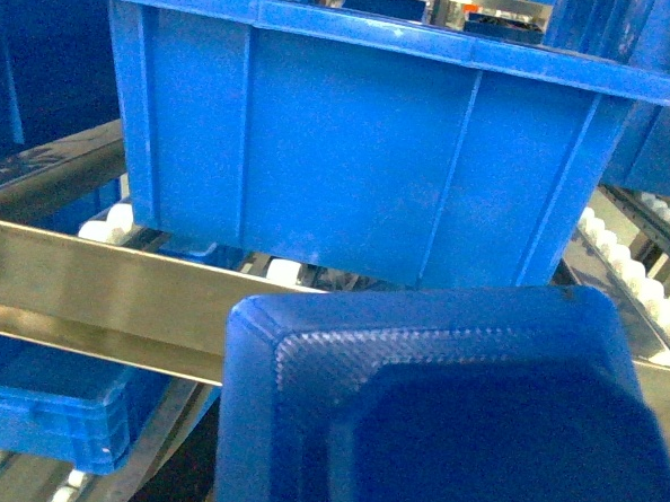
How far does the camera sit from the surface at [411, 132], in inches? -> 10.9 in.
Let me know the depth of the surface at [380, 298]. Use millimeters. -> 79 mm.
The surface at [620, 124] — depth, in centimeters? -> 25.7 cm.
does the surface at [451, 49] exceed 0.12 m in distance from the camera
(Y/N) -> Y.
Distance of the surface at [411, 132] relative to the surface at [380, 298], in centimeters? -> 21.5 cm.
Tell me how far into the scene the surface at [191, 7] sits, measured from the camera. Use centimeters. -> 25.8 cm.
